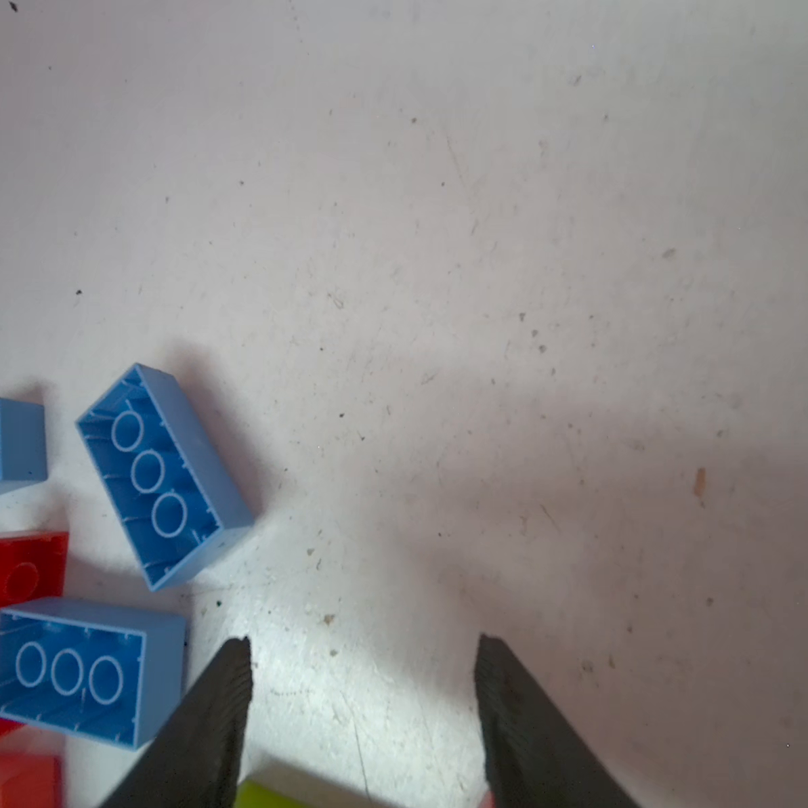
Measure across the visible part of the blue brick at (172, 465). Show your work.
Real size ≈ 3.7 cm
Edge pixels: (111, 501), (211, 444)
Apparent size = √((211 - 111)² + (501 - 444)²) = 115 px
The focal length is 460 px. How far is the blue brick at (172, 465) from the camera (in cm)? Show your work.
Depth = focal length · real size / apparent size = 460 · 3.7 / 115 = 14.8 cm
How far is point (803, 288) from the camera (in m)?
0.122
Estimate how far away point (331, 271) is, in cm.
16.5
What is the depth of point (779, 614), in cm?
11.3
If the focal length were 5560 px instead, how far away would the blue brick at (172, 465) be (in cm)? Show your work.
Depth = focal length · real size / apparent size = 5560 · 3.7 / 115 = 178.9 cm
